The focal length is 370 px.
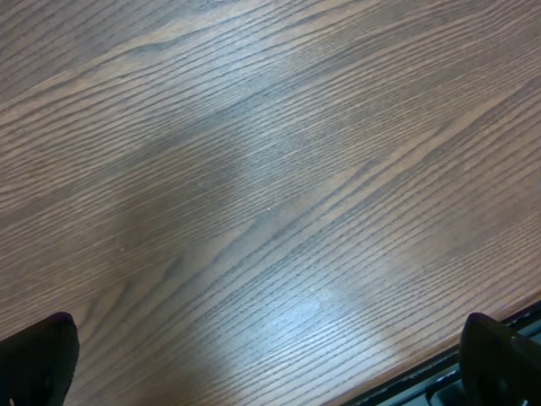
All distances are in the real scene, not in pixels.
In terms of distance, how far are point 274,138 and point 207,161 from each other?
57mm

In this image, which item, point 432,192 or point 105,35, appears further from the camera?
point 432,192

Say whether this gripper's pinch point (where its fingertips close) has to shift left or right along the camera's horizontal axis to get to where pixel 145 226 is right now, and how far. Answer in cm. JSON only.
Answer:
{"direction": "left", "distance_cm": 9.8}

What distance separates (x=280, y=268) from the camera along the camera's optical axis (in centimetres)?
31.9

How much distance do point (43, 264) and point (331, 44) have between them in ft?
0.95

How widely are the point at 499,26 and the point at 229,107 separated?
236 millimetres

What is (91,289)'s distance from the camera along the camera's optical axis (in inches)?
11.69

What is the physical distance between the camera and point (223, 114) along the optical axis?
287 mm

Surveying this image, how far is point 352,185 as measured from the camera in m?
0.31

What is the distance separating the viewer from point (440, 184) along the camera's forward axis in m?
0.33

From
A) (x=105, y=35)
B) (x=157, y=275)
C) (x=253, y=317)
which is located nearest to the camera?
(x=105, y=35)

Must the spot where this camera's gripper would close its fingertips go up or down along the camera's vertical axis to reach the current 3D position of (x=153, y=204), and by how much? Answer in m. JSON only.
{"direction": "up", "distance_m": 0.033}

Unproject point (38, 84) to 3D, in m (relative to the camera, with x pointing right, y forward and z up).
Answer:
(-0.170, 0.263, 0.087)

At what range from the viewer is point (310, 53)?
0.945ft

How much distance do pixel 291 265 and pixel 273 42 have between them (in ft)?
0.60

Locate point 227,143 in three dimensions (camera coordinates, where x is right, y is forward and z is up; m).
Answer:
(-0.035, 0.292, 0.047)

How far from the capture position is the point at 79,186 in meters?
0.28

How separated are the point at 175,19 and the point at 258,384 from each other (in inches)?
12.47

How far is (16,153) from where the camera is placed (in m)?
0.27

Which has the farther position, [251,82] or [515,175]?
[515,175]

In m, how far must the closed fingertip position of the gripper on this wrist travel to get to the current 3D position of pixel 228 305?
0.23

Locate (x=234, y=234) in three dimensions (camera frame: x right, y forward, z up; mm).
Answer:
(-30, 307, -26)

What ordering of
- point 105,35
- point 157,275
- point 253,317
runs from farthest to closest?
point 253,317
point 157,275
point 105,35

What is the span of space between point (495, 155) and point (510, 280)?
0.12 metres

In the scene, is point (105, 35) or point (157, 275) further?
point (157, 275)

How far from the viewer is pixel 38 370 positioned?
74 millimetres

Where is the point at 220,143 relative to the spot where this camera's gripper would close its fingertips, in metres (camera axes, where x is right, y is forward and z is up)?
(-0.037, 0.196, 0.081)
